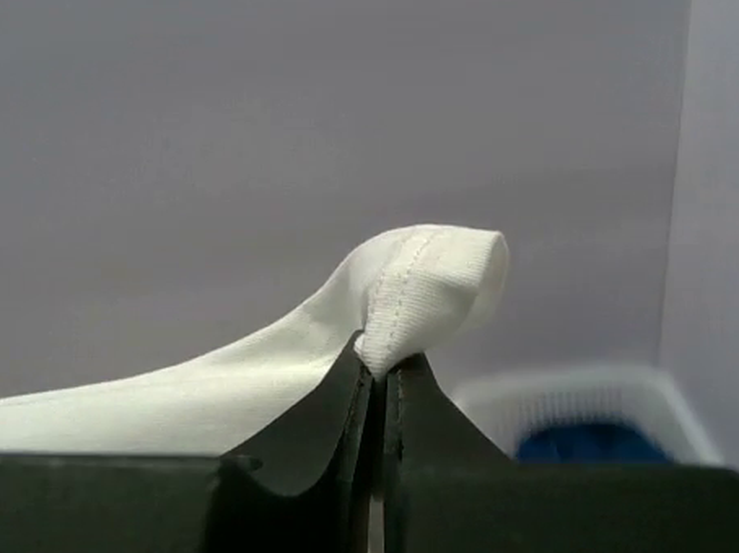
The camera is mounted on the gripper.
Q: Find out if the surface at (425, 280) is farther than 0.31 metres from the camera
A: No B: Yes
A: A
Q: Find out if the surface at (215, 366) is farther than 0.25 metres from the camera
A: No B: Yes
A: A
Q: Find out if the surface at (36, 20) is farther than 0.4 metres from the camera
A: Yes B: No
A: A
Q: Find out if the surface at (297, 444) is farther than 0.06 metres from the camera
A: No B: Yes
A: B
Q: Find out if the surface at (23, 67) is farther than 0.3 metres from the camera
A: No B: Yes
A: B
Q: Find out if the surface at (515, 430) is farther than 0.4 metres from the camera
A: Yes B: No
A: A
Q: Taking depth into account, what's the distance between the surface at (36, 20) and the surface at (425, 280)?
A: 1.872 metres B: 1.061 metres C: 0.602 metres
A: C
